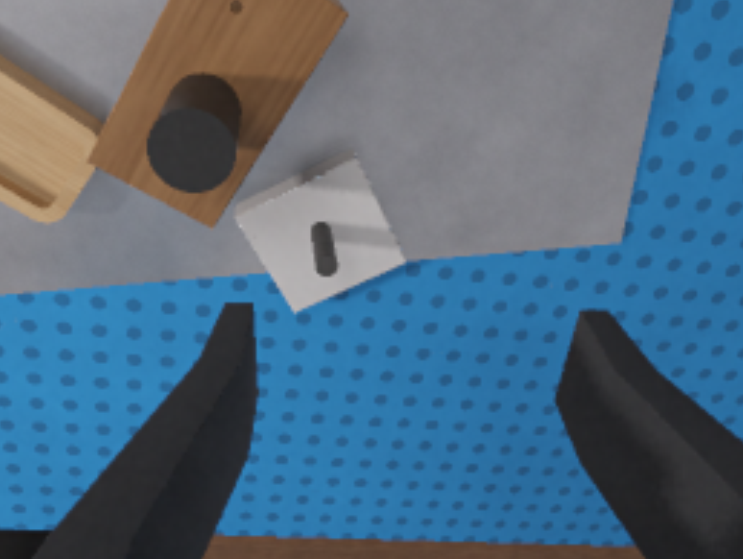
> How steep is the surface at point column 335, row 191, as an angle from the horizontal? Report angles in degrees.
0
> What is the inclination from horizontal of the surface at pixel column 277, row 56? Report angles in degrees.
0
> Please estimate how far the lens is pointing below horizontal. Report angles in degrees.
58
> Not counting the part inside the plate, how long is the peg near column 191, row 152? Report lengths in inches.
2
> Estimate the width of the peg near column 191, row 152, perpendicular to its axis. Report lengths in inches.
1
